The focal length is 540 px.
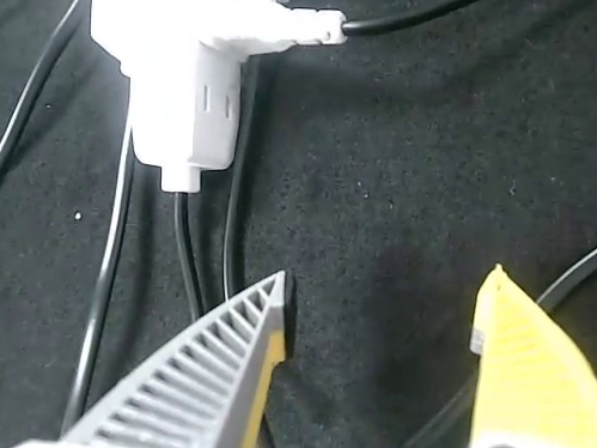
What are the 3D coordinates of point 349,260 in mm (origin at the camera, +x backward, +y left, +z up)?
(-154, -15, -10)

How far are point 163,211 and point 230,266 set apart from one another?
30 millimetres

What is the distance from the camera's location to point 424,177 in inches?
5.98

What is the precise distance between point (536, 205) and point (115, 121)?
0.135 m

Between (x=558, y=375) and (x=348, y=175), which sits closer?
(x=558, y=375)

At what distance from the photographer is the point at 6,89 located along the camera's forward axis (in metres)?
0.201

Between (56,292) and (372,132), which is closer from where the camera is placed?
(372,132)

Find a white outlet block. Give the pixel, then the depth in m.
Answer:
[183,53], 0.144 m

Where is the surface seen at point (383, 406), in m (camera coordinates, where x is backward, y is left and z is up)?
(-0.144, -0.022, -0.048)

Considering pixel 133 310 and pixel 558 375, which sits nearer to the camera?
pixel 558 375

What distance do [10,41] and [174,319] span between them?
4.97 inches

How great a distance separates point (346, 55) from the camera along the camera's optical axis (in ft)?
0.542

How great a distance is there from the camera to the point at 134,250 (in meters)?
0.174

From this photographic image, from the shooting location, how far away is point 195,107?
14.6cm

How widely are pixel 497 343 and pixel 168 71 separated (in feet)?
0.343

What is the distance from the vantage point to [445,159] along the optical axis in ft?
0.496

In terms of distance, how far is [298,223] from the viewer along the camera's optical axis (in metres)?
0.160

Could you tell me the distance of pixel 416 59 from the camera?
159 mm
